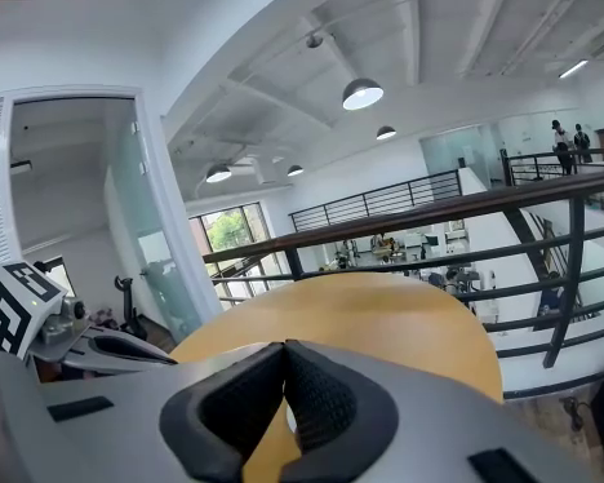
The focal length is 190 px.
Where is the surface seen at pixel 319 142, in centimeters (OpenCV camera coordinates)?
(61.7, -336.2, 624.1)

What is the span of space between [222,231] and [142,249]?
167.85 inches

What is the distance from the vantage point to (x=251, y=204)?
6.516m

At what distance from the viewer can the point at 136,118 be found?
101.8 centimetres

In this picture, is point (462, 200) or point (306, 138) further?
point (306, 138)

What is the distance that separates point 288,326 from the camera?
2.080 ft

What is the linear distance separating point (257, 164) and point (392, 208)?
14.340 feet

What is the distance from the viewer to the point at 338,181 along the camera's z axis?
6.526 metres

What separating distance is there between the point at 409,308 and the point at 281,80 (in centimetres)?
438.8

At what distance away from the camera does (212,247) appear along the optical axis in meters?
5.304

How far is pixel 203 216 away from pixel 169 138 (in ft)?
12.913

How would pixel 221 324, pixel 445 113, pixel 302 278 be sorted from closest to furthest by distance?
1. pixel 221 324
2. pixel 302 278
3. pixel 445 113

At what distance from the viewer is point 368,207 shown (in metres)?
6.294

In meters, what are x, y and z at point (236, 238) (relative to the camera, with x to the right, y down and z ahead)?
(-2.066, -0.105, 5.973)

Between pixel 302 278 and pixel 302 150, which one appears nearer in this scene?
pixel 302 278

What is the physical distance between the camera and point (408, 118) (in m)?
4.917

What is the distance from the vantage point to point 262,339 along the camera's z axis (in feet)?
1.956

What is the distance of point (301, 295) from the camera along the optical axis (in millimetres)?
849

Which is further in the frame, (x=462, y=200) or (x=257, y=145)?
(x=257, y=145)

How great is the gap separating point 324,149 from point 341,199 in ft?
5.945

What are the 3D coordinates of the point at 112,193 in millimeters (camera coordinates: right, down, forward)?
(-2053, -539, 1562)

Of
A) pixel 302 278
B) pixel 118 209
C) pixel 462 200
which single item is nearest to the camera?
pixel 462 200

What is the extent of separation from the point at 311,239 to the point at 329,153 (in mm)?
6130
